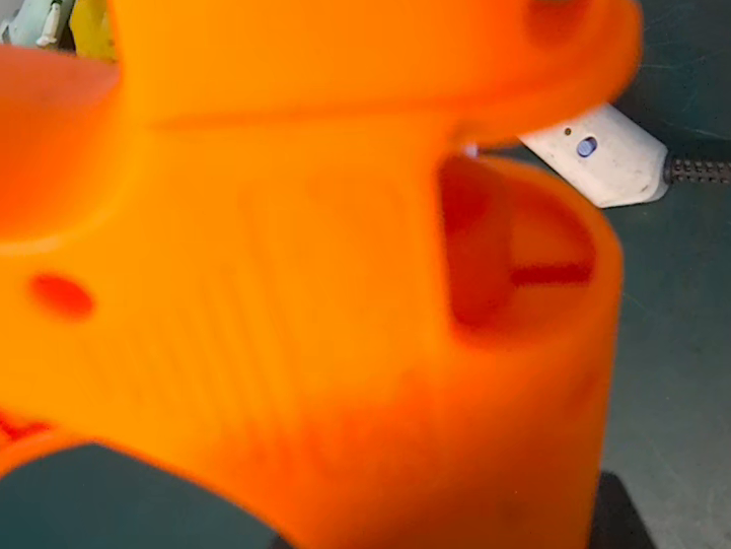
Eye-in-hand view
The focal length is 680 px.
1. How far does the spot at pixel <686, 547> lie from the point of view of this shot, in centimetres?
28.6 centimetres
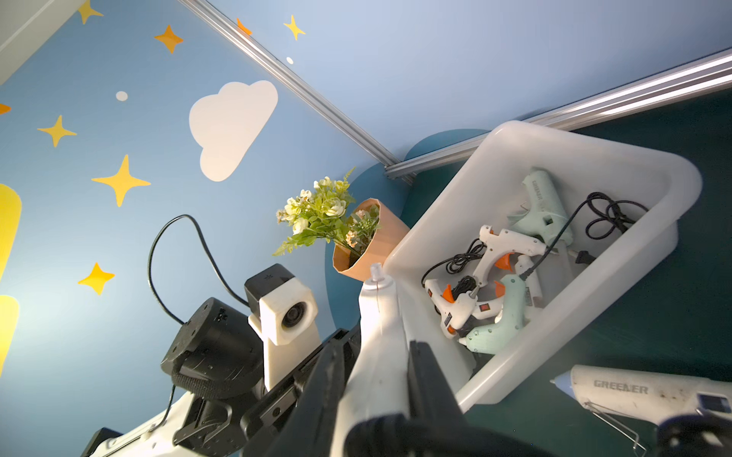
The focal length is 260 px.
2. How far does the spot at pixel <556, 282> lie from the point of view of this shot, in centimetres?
39.8 centimetres
